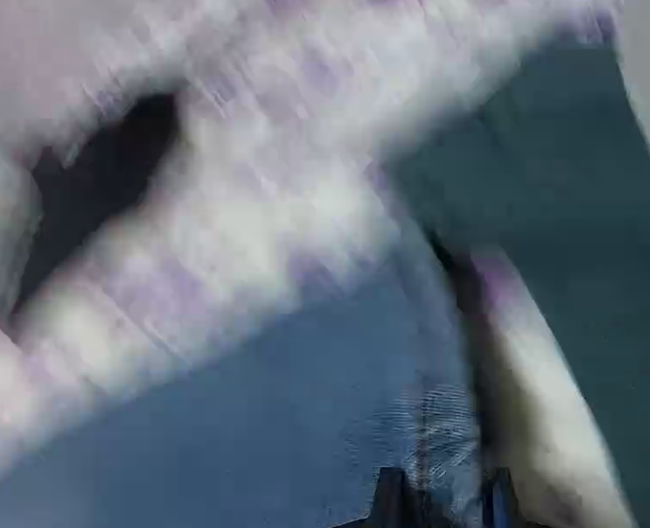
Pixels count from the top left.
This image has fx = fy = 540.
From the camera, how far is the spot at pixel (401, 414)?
approx. 0.152 metres
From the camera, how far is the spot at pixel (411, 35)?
approx. 0.315 metres
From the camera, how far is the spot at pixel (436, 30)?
approx. 0.304 metres
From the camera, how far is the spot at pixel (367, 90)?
approx. 0.299 metres
